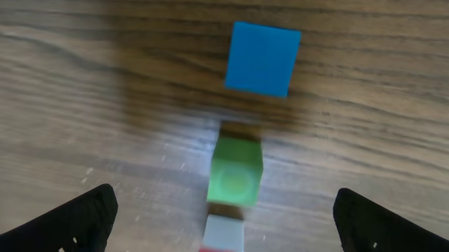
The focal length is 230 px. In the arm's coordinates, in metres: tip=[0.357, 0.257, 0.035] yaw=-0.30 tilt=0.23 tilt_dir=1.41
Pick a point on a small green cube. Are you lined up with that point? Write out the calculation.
Small green cube: pixel (236, 171)
Spot straight below the gripper: (229, 175)
Error right in the picture ≈ 0.004 m
Error up in the picture ≈ 0.001 m
Picture right, in the arm's axes = (cos(yaw), sin(yaw)) = (cos(-0.30), sin(-0.30)) = (0.955, -0.296)
Picture up, in the arm's axes = (-sin(yaw), cos(yaw)) = (0.296, 0.955)
Move = error right * picture right + error up * picture up = 0.004 * (0.955, -0.296) + 0.001 * (0.296, 0.955) = (0.004, 0.000) m
Goal = tip + move = (0.357, 0.257) + (0.004, 0.000) = (0.361, 0.257) m
Length of the move = sqrt(0.004^2 + 0.000^2) = 0.004 m
Lined up (within 0.02 m)? 0.004 < 0.02, so yes
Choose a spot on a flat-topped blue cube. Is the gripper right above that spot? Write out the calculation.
Flat-topped blue cube: pixel (263, 57)
Spot straight below the gripper: (229, 175)
Error right in the picture ≈ 0.015 m
Error up in the picture ≈ 0.055 m
Picture right, in the arm's axes = (cos(yaw), sin(yaw)) = (cos(-0.30), sin(-0.30)) = (0.955, -0.296)
Picture up, in the arm's axes = (-sin(yaw), cos(yaw)) = (0.296, 0.955)
Move = error right * picture right + error up * picture up = 0.015 * (0.955, -0.296) + 0.055 * (0.296, 0.955) = (0.031, 0.048) m
Goal = tip + move = (0.357, 0.257) + (0.031, 0.048) = (0.388, 0.305) m
Length of the move = sqrt(0.031^2 + 0.048^2) = 0.057 m
Lined up (within 0.02 m)? 0.057 >= 0.02, so no
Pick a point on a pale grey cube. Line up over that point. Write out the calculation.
Pale grey cube: pixel (224, 233)
Spot straight below the gripper: (229, 175)
Error right in the picture ≈ -0.005 m
Error up in the picture ≈ -0.055 m
Picture right, in the arm's axes = (cos(yaw), sin(yaw)) = (cos(-0.30), sin(-0.30)) = (0.955, -0.296)
Picture up, in the arm's axes = (-sin(yaw), cos(yaw)) = (0.296, 0.955)
Move = error right * picture right + error up * picture up = -0.005 * (0.955, -0.296) + (-0.055) * (0.296, 0.955) = (-0.021, -0.051) m
Goal = tip + move = (0.357, 0.257) + (-0.021, -0.051) = (0.336, 0.206) m
Length of the move = sqrt((-0.021)^2 + (-0.051)^2) = 0.055 m
Lined up to begin with (within 0.02 m)? 0.055 >= 0.02, so no
